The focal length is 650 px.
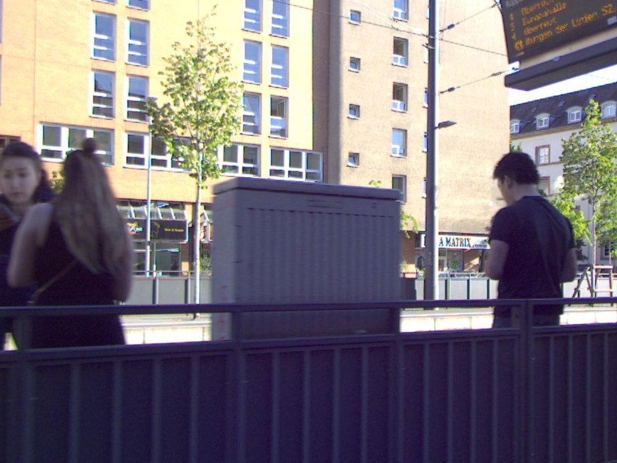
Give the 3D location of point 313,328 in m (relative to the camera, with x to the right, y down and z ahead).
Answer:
(0.02, 0.37, 2.60)

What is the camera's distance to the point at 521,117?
70.1m

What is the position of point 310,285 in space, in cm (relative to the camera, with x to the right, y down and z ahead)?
(1, 21, 260)

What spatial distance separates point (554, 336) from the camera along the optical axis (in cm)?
313

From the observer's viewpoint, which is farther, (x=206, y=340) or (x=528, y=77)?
(x=206, y=340)

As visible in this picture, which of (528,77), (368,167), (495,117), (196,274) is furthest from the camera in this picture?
(495,117)

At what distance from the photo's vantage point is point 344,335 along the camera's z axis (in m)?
2.59

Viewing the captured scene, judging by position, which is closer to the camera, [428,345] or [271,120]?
[428,345]

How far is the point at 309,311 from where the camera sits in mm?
2602

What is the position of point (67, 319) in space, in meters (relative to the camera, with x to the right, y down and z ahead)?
(-0.83, 0.29, 2.31)

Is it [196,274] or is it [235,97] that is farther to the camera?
[235,97]

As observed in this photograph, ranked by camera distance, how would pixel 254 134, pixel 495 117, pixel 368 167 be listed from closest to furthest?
1. pixel 254 134
2. pixel 368 167
3. pixel 495 117

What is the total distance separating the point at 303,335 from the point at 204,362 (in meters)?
7.27

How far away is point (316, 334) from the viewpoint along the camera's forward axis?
250cm

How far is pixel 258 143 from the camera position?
3670 centimetres

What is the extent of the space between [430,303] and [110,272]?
1.34 meters

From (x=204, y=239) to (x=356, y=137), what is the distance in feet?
120

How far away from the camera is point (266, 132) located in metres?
36.9

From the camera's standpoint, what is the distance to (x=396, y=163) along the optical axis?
131 ft

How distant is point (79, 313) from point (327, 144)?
1438 inches

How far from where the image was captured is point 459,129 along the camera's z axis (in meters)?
42.1

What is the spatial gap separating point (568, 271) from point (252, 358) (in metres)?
7.10

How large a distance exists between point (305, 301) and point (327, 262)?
18 cm
